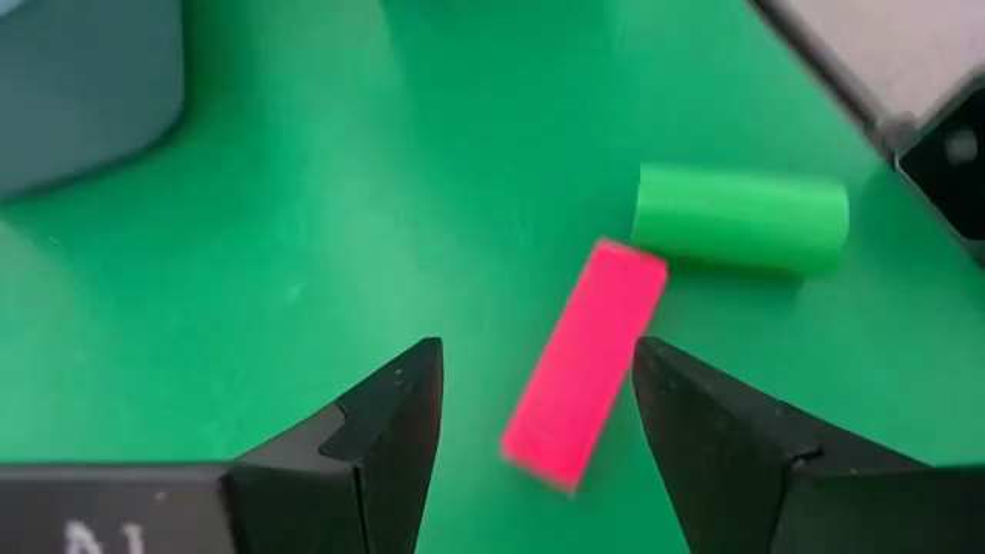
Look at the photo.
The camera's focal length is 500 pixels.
Picture a shutter sliding down over the image from the top. Which gets covered first: the green cylinder block near (741, 219) or the pink bar block near (585, 367)?
Answer:
the green cylinder block
Which of the green cylinder block near (741, 219) or the pink bar block near (585, 367) sits with a smaller gap to the image's lower border?
Answer:
the pink bar block
Seen from the camera, does reaching the green cylinder block near (741, 219) from its right put the hand between the pink bar block near (585, 367) and the green cylinder block near (741, 219)?
Answer:
no
A robot computes the horizontal offset from the green cylinder block near (741, 219) to the pink bar block near (585, 367) in image pixels, with x increasing rightward. Is that offset negative or positive?
Answer:
negative
